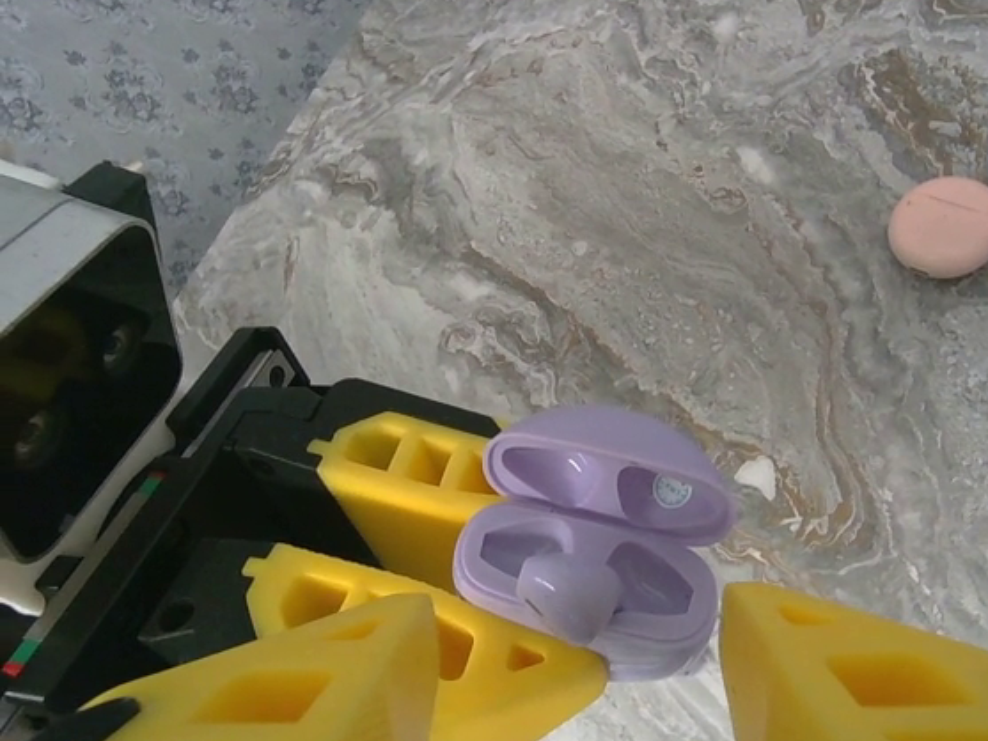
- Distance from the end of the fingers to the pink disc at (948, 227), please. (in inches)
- about 11.7 inches
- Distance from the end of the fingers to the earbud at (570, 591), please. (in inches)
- about 0.8 inches
